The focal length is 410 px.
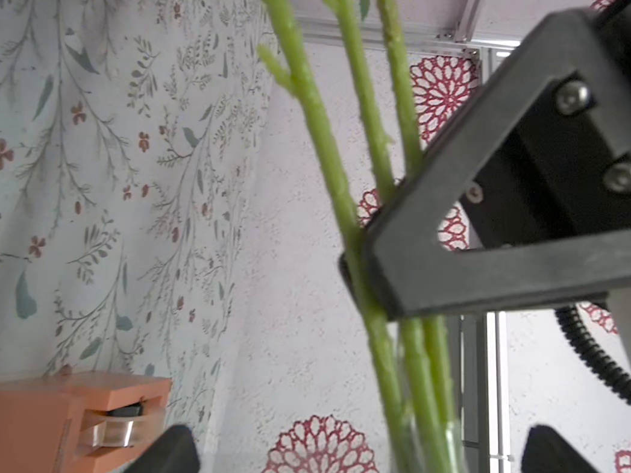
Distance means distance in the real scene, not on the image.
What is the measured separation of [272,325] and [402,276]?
61.4 cm

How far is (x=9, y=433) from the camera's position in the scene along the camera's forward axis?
21.7 cm

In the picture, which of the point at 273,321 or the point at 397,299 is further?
the point at 273,321

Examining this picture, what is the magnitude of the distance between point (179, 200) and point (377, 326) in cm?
39.5

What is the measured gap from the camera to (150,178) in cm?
37.9

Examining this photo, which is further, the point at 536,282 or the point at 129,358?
the point at 129,358

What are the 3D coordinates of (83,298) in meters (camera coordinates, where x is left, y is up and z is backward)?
(0.161, -0.040, -0.308)

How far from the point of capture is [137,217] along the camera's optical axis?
0.366 m

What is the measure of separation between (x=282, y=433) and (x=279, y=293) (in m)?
0.197

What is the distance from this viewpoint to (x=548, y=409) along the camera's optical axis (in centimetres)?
58.3

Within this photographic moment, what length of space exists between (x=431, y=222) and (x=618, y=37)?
7.5 cm

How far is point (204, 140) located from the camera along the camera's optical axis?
0.483m

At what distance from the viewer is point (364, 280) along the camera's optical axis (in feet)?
0.269

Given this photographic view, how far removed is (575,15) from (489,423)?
1.836 ft

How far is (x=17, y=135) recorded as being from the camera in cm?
23.9

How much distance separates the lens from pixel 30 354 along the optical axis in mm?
267

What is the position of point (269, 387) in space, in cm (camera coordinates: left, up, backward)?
(6.6, -21.5, -64.5)

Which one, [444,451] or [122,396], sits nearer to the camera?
[444,451]

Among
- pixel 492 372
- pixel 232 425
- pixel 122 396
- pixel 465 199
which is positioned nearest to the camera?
pixel 465 199

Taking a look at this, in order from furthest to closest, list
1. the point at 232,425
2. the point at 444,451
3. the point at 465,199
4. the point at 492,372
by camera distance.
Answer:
the point at 232,425 > the point at 492,372 > the point at 465,199 > the point at 444,451

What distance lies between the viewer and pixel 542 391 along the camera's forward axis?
59.1 cm

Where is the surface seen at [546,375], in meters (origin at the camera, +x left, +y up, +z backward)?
(-0.361, -0.200, -0.597)

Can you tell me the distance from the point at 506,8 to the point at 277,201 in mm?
539
